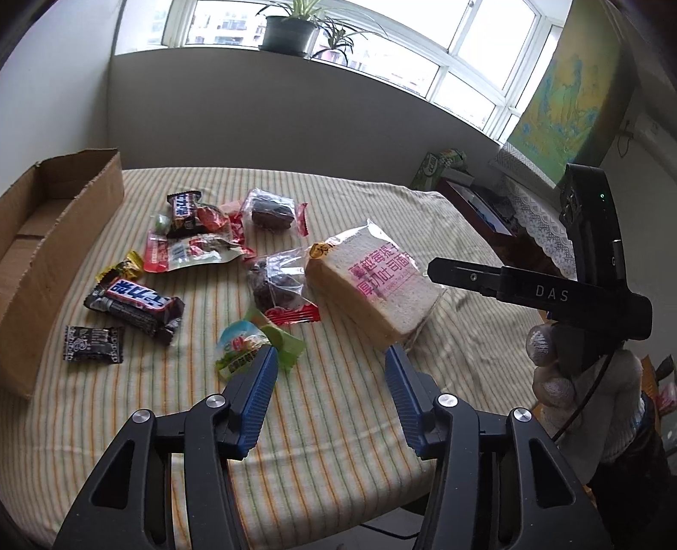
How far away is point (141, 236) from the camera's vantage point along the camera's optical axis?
0.675 feet

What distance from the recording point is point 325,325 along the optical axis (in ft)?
0.682

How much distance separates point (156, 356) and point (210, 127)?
0.706 meters

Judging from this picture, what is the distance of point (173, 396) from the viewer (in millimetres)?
128

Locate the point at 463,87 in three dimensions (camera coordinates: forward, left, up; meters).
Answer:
(1.409, -0.926, 1.377)

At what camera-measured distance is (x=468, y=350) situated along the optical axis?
237 millimetres

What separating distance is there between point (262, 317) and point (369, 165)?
2.776ft

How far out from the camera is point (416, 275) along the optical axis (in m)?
0.232

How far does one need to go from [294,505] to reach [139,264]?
219 millimetres

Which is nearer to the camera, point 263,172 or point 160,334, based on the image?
point 160,334

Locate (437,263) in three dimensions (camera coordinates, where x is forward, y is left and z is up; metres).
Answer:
(0.178, -0.070, 0.008)

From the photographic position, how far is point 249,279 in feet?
0.682

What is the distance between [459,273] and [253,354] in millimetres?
144

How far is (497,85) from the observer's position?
138.4cm

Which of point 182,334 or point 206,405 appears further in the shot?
point 182,334

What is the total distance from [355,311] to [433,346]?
85mm

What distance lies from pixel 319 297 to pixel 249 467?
0.148m

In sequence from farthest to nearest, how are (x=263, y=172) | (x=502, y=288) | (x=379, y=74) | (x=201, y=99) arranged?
(x=379, y=74) > (x=201, y=99) > (x=263, y=172) > (x=502, y=288)

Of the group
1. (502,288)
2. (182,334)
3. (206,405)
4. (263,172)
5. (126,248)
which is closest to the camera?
(206,405)

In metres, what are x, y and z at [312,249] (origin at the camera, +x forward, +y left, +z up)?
(0.219, 0.022, 0.021)

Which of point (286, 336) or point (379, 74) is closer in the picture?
point (286, 336)

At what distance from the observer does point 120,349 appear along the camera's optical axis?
130 millimetres

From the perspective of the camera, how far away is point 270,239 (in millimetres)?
263
